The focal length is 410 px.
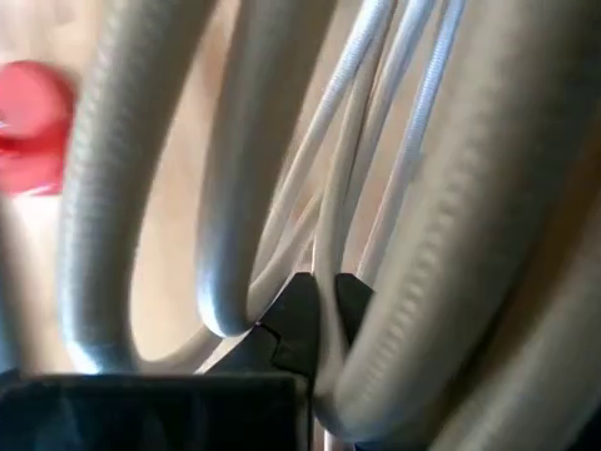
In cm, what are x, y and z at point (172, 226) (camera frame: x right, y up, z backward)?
(-13.2, -0.1, -41.2)

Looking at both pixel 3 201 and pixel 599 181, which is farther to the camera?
pixel 3 201

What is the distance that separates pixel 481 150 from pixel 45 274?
0.54 m

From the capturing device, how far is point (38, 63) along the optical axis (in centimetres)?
42.6

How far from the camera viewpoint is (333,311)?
8.6 centimetres

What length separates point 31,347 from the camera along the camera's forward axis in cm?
48.7

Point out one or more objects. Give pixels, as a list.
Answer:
- white cables [258,188]

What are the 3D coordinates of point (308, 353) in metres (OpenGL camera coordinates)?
(0.001, -0.021, -0.066)

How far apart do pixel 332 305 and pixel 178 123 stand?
1.180 ft

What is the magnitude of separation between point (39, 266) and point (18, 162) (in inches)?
4.94

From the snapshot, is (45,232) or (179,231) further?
(45,232)

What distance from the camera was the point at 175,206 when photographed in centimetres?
40.9

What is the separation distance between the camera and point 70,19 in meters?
0.43

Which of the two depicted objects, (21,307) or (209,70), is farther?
(21,307)

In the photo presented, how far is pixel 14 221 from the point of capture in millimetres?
479

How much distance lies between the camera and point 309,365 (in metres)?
0.06

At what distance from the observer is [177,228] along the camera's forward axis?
0.41 metres
